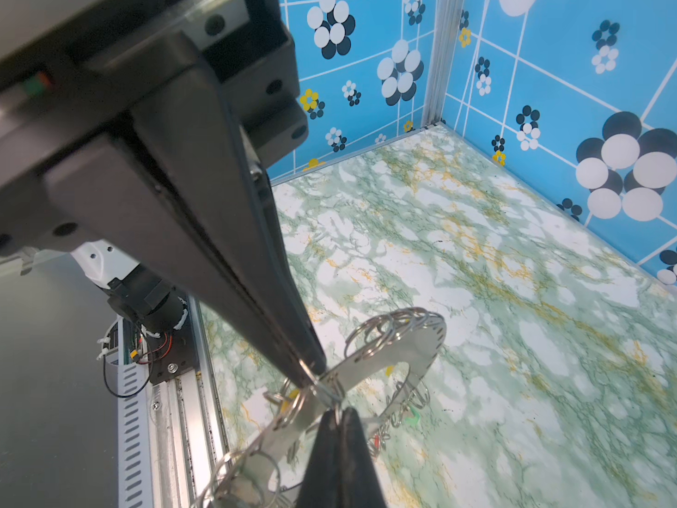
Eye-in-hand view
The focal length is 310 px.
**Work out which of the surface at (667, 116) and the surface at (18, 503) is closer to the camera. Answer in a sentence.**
That's the surface at (18, 503).

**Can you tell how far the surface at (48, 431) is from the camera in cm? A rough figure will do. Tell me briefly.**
Roughly 44 centimetres from the viewpoint.

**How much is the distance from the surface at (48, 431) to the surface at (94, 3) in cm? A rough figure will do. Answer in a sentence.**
I'd say 58 centimetres.

